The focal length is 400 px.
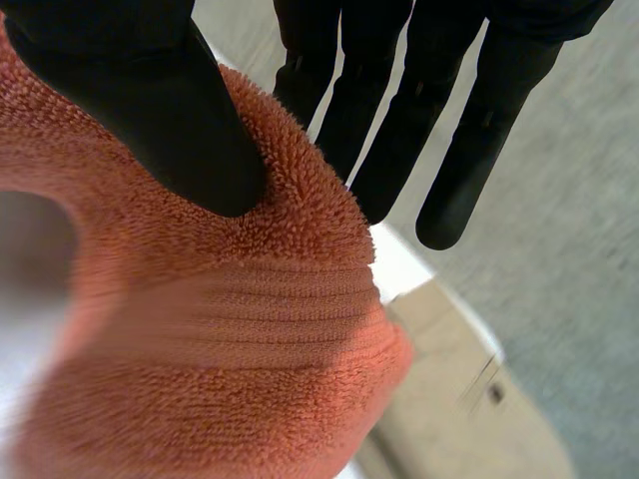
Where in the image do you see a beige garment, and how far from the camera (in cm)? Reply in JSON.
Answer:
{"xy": [469, 420], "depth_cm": 31.0}

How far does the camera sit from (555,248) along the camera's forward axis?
0.570m

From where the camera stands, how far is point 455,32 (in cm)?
10.8

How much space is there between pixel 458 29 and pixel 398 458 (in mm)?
269

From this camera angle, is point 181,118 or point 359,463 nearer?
point 181,118

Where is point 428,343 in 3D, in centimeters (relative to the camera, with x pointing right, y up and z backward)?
(10.0, -9.6, -34.9)

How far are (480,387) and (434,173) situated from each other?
35.5 cm

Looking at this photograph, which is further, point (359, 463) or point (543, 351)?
point (543, 351)

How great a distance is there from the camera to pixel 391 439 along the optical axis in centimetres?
27.4

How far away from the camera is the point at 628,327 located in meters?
0.559

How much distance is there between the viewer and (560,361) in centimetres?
61.4

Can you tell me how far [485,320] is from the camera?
2.127 feet

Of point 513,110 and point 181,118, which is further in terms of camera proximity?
point 513,110

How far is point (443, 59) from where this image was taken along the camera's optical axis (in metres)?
0.115

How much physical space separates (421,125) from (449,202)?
0.027 metres

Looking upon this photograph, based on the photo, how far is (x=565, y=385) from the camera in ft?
2.040

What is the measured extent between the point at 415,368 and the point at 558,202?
387 millimetres

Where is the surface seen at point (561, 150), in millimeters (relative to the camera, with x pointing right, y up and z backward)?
(335, 117, -532)
